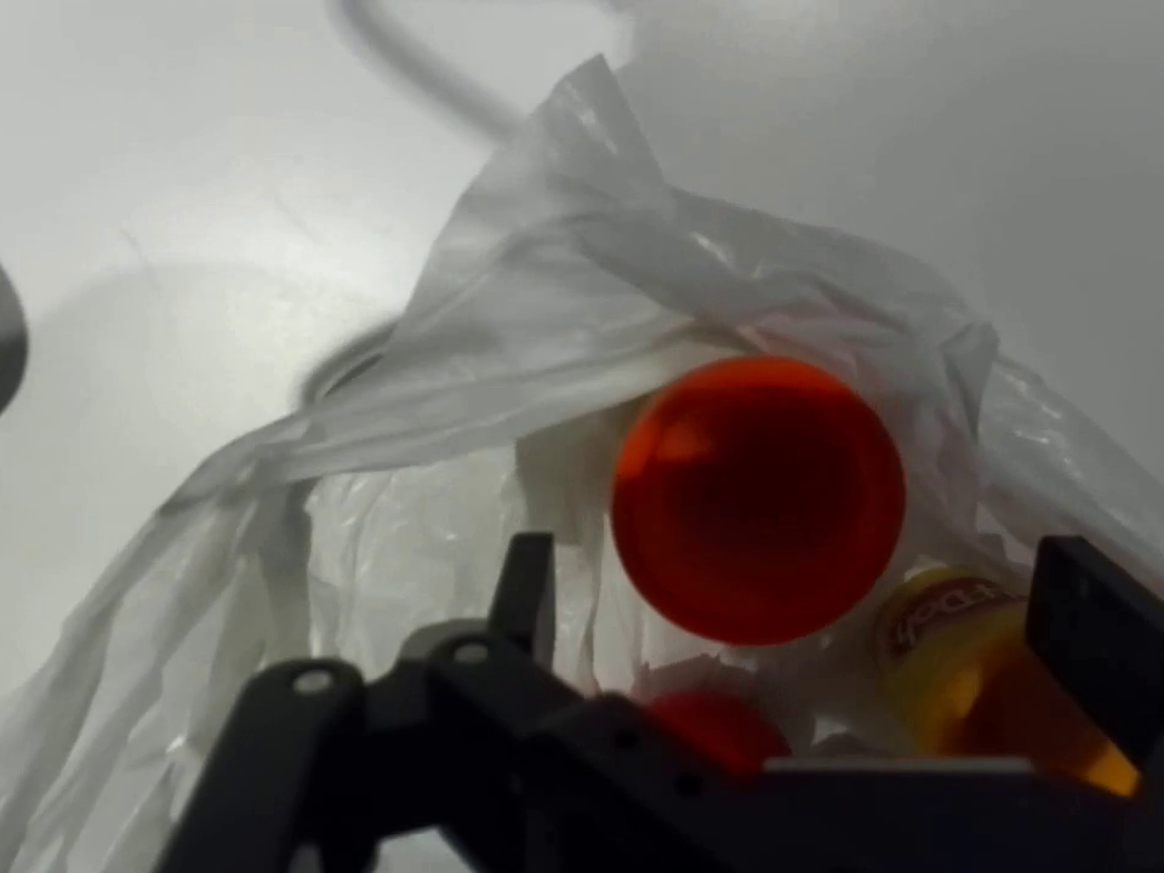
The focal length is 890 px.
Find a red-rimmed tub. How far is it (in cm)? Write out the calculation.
Pixel: (757, 500)
Edge pixels: (611, 501), (906, 501)
Size in the image = 906 − 611 = 295 px
Real size ≈ 5.1 cm
Distance from the camera = focal length × real size / size in the image = 890 × 5.1 / 295 = 15.4 cm
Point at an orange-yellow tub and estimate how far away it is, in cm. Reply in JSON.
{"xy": [963, 680], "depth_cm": 17.4}
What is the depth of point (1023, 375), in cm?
20.3
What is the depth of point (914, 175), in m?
0.19
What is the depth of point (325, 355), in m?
0.20
